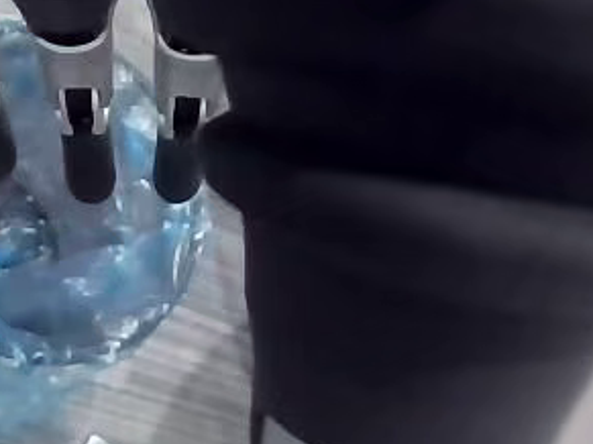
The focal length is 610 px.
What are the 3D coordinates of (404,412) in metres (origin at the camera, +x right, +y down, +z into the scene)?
(0.011, 0.019, 0.062)

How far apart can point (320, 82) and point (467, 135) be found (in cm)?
1.3

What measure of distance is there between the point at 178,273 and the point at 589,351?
393 mm

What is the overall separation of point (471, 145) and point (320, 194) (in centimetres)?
1.3

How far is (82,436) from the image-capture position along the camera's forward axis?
1.997ft

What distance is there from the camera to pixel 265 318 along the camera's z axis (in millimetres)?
67

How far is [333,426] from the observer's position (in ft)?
0.216

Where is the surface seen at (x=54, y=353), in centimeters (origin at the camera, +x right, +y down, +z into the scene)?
(-15.7, 8.5, 37.4)

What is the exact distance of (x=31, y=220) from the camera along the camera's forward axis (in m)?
0.501

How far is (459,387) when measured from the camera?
0.060 m

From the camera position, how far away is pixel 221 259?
74.6 cm

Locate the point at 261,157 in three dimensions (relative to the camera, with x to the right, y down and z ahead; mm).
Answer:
(-4, -6, 60)

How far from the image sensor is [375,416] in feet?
0.208

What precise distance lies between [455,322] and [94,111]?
0.127m

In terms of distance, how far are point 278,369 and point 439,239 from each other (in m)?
0.025

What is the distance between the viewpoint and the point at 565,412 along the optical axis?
0.070 metres

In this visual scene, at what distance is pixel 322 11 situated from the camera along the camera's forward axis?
0.169 ft

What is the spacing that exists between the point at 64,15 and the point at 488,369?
92 mm
